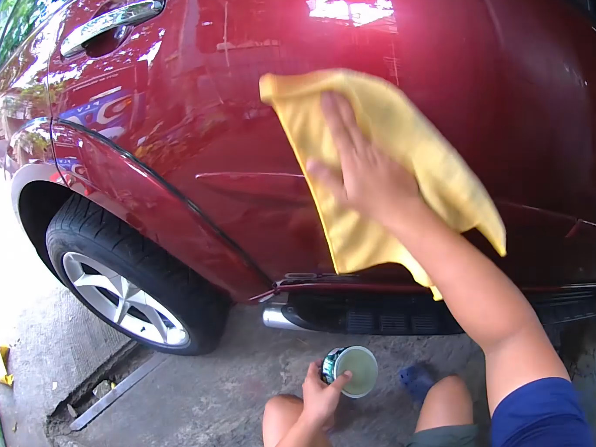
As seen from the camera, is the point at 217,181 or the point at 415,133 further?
the point at 217,181

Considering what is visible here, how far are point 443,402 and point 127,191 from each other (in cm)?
100.1

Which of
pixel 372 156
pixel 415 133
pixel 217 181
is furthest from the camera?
pixel 217 181

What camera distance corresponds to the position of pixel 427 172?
27.1 centimetres

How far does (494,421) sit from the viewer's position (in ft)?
0.539

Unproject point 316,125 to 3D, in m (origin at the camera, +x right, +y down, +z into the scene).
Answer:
(0.020, -0.123, 0.319)

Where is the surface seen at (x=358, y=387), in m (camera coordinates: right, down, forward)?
(0.117, 0.343, 0.473)

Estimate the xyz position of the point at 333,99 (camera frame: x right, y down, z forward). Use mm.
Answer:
(36, -144, 285)

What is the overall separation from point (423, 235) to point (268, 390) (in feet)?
3.069

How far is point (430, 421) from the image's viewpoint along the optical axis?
17.08 inches

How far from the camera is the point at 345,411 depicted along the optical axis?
832mm

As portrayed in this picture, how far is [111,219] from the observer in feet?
1.807

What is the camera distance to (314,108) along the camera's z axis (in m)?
0.307

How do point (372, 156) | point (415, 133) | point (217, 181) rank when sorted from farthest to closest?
1. point (217, 181)
2. point (372, 156)
3. point (415, 133)

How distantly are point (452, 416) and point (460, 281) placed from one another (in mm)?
428

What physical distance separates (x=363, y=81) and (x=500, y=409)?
0.386 meters

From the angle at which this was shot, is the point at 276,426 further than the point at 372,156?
Yes

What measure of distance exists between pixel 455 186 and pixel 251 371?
1020 mm

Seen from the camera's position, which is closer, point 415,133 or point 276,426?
point 415,133

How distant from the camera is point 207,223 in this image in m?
0.465

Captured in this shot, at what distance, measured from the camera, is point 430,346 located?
0.992 m

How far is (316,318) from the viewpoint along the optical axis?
2.393 feet

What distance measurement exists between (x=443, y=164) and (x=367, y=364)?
445 mm
